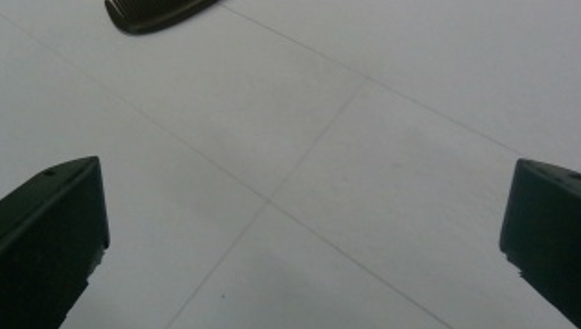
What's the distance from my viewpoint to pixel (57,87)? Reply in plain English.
Looks like 0.24 m.
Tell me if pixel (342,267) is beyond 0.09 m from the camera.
Yep.
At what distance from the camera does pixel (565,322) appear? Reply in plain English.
Around 0.17 m.
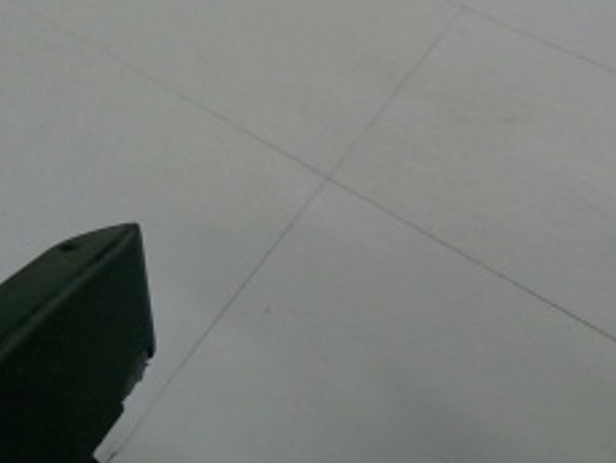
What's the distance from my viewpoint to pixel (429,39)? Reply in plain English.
Looks like 0.22 m.
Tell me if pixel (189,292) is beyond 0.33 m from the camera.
Nope.
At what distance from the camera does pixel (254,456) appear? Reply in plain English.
Around 0.17 m.
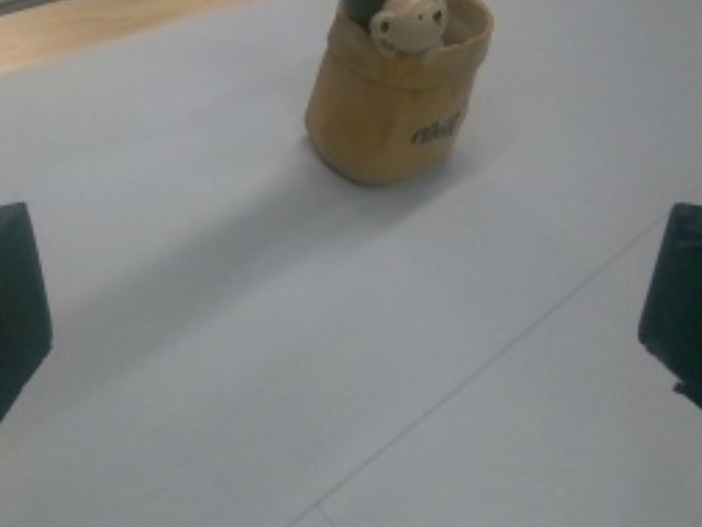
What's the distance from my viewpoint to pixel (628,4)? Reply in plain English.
Looks like 0.51 m.
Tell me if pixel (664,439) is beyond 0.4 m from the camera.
Nope.
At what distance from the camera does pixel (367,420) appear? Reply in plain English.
Around 0.23 m.
